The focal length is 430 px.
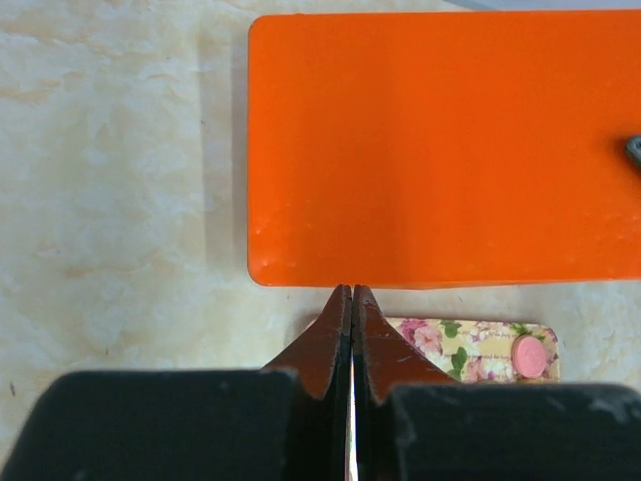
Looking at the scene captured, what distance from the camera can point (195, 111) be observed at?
363 millimetres

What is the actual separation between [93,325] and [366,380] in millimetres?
293

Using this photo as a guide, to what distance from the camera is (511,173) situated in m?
0.300

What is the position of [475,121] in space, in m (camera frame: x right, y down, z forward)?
(0.111, -0.085, 0.301)

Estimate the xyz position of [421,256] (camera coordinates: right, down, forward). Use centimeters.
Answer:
(7.1, 1.1, 30.1)

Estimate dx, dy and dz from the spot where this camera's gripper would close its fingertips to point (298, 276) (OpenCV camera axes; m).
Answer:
(-0.026, 0.006, 0.159)

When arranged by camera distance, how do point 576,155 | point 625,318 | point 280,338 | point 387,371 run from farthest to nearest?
point 625,318, point 280,338, point 576,155, point 387,371

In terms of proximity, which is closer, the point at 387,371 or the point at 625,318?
the point at 387,371

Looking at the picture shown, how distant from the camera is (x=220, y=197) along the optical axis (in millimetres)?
360

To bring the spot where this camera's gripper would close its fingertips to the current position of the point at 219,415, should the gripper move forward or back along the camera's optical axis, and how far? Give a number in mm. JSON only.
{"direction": "back", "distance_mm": 116}

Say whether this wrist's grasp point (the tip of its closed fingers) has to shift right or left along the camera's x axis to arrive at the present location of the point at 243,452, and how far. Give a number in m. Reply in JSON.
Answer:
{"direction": "left", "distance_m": 0.017}

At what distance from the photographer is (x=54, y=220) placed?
314mm

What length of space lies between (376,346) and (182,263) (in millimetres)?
274

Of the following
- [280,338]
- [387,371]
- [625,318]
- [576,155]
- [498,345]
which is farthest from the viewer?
[625,318]

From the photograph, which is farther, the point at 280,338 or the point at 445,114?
the point at 280,338

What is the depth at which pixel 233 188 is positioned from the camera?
365mm

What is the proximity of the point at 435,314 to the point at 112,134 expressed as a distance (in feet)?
1.049

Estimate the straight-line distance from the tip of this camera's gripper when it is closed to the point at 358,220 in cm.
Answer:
16.0

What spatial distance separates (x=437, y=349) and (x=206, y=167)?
0.874ft

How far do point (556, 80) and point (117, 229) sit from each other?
0.338 metres

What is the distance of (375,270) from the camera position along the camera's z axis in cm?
30.4

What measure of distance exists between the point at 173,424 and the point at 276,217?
279 millimetres

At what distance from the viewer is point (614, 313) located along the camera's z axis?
519 mm

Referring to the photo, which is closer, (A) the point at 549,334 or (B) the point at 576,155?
(B) the point at 576,155

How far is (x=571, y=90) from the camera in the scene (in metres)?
0.299

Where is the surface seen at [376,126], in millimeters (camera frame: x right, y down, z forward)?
(40, -81, 306)

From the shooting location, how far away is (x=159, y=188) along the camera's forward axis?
34.4cm
